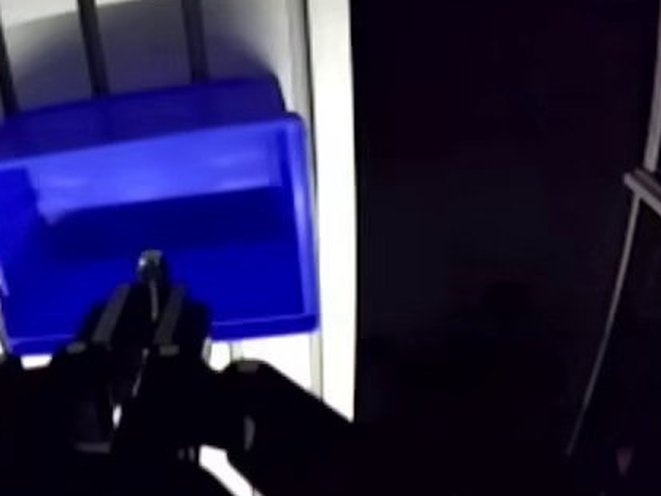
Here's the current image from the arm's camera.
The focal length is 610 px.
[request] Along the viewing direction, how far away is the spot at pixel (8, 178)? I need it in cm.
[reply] around 27.6 cm
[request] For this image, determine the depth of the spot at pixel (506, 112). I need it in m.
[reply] around 1.317 m
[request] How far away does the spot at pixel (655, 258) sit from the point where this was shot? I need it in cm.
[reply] around 155.6 cm
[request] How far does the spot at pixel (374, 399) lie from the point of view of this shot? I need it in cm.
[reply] around 170.1 cm
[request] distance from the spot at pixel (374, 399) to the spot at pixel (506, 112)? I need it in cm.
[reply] around 87.2 cm
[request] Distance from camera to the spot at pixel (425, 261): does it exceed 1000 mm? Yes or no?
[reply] yes
